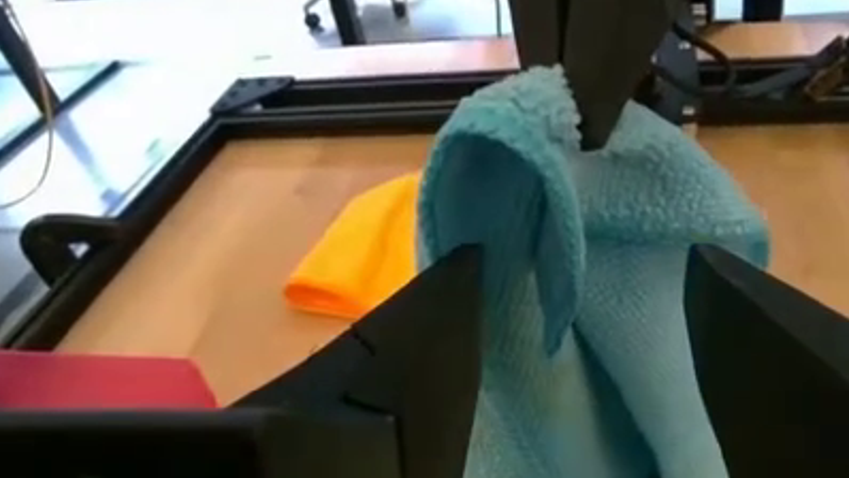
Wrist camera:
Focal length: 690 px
Carrying the teal-blue microfiber towel at <585, 220> to the yellow cloth at <357, 267> means a horizontal move to the left in the frame.
Pushing the yellow cloth at <357, 267> to the teal-blue microfiber towel at <585, 220> moves it, in depth from the camera, closer
